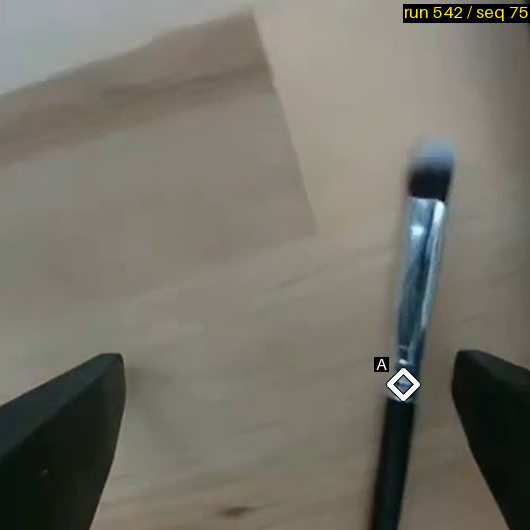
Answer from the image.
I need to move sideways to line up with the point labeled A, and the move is 2.2 centimetres to the right.
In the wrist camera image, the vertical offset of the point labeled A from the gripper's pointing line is 0.4 centimetres down.
